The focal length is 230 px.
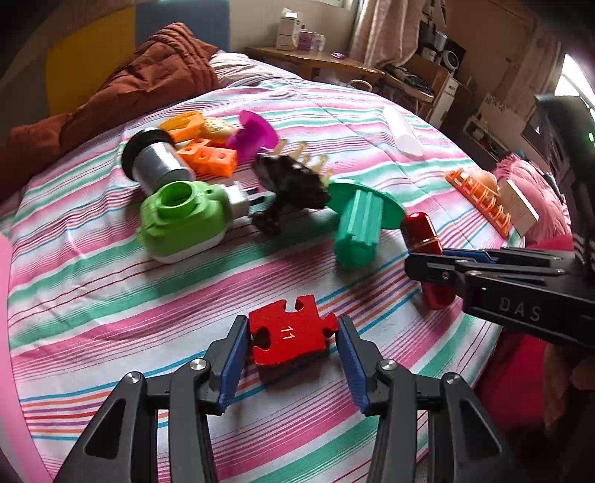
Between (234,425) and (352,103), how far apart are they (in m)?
0.526

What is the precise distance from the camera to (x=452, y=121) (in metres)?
1.531

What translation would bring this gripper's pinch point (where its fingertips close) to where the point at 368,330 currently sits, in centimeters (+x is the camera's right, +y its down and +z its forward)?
(4.9, 1.1, 0.5)

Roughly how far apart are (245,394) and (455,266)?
0.437 ft

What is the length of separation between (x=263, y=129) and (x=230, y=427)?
240mm

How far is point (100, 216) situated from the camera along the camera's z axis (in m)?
0.153

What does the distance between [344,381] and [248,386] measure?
0.177 ft

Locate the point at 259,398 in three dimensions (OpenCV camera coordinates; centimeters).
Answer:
(-1.7, 7.4, 10.5)

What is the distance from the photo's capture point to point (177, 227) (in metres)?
0.123

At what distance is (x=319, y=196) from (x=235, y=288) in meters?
0.083

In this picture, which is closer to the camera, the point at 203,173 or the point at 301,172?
the point at 301,172

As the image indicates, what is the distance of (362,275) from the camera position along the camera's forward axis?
159mm

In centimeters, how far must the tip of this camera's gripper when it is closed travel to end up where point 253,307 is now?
2.4

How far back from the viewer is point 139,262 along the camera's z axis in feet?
0.452

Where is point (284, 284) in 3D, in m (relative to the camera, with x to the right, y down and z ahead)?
(-0.005, 0.016, 0.147)

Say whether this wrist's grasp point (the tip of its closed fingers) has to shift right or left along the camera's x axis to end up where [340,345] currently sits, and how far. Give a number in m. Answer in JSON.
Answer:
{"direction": "right", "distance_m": 0.024}

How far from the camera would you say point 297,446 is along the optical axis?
91 mm

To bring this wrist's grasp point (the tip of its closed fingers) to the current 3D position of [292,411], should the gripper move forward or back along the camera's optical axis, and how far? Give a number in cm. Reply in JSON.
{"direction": "back", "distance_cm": 2.8}

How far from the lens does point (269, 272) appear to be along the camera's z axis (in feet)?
0.493

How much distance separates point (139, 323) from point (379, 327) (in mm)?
153

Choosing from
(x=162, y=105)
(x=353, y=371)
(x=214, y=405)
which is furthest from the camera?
(x=162, y=105)

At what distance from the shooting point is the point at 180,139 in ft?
0.658

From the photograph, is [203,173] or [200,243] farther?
[203,173]

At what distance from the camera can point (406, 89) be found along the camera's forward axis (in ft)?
3.513

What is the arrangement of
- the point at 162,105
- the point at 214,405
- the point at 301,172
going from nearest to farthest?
1. the point at 214,405
2. the point at 301,172
3. the point at 162,105

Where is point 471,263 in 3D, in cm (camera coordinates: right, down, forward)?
(9.4, 0.2, 9.3)

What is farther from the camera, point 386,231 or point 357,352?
point 386,231
